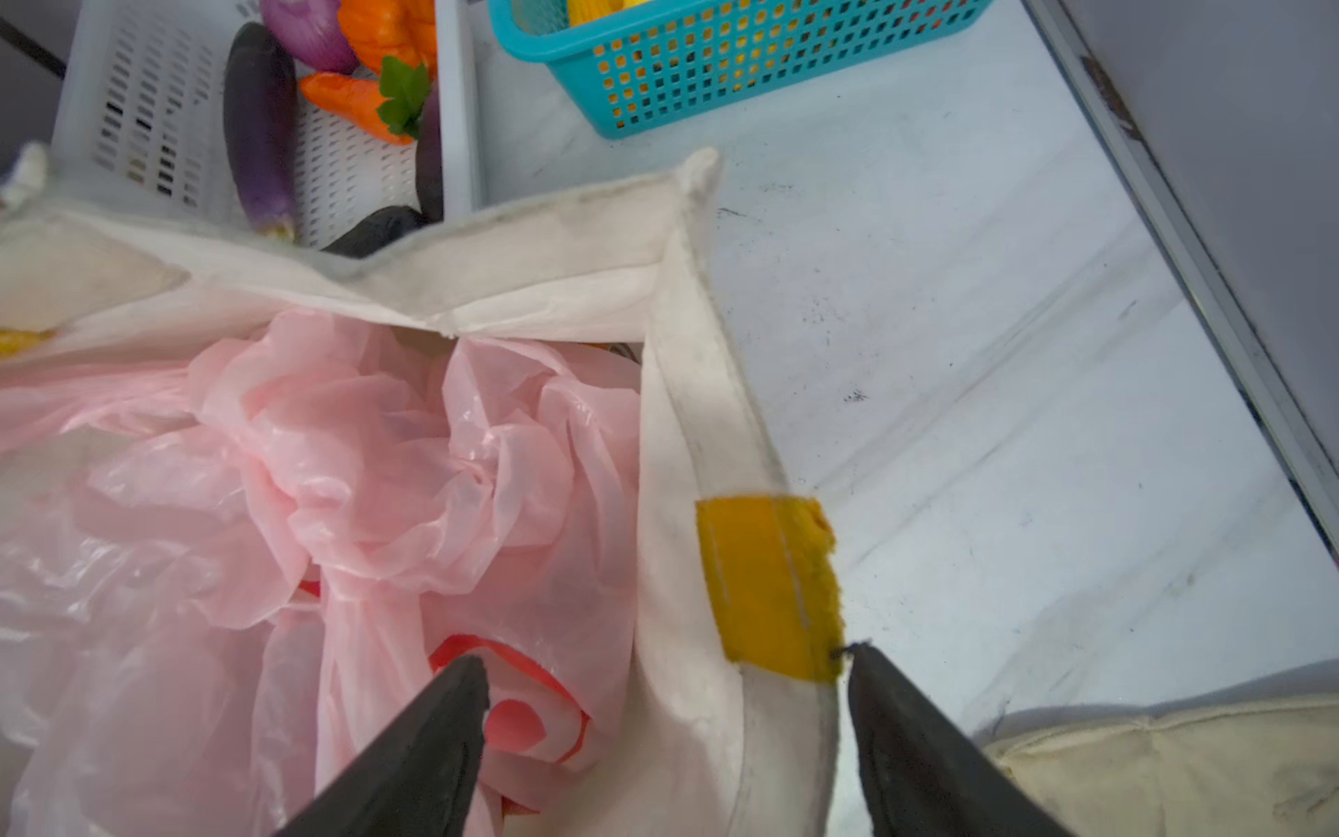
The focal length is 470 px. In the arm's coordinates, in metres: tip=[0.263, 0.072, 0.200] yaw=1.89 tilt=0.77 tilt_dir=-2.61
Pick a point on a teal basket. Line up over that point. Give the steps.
Teal basket: at (667, 59)
Spot straight below the gripper: (719, 592)
Offset right in the picture ≈ -0.015 m
Offset up in the picture ≈ 0.288 m
Picture right, in the arm's axes = (cos(yaw), sin(yaw)) = (cos(1.89), sin(1.89)) = (-0.314, 0.949)
Picture up, in the arm's axes = (-sin(yaw), cos(yaw)) = (-0.949, -0.314)
Move = offset right × picture right + offset up × picture up = -0.015 × (-0.314, 0.949) + 0.288 × (-0.949, -0.314) = (-0.269, -0.105) m
New position = tip + move = (0.263, 0.072) + (-0.269, -0.105) = (-0.006, -0.033) m
Length of the move = √((-0.269)² + (-0.105)²) = 0.289 m
Lined up to begin with (within 0.02 m)? 0.289 ≥ 0.02, so no
